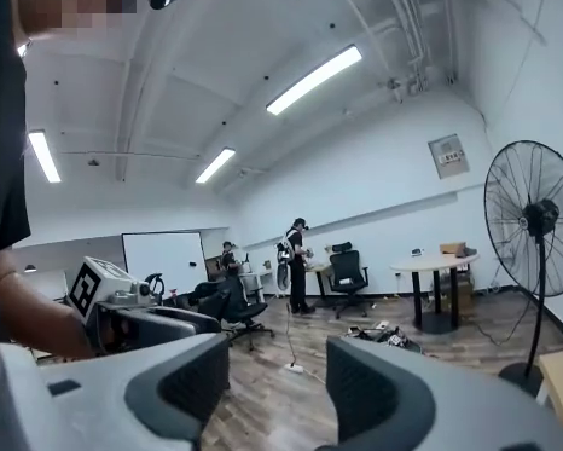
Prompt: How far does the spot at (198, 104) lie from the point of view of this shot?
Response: ~241.8 centimetres

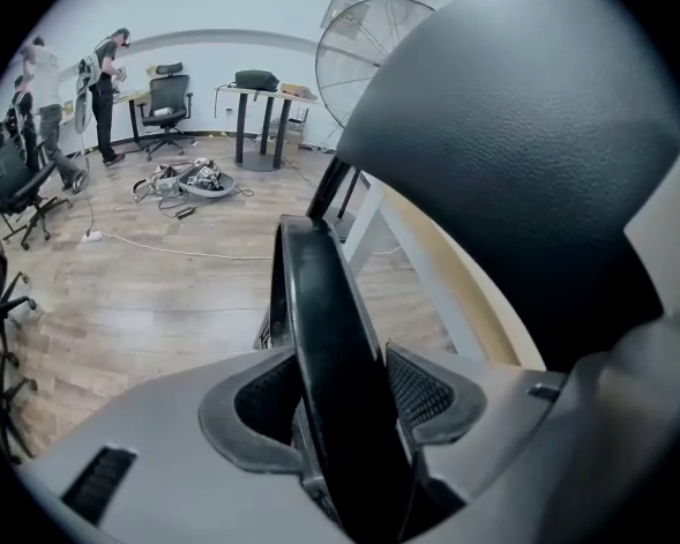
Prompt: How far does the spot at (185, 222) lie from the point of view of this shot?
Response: ~91.9 centimetres

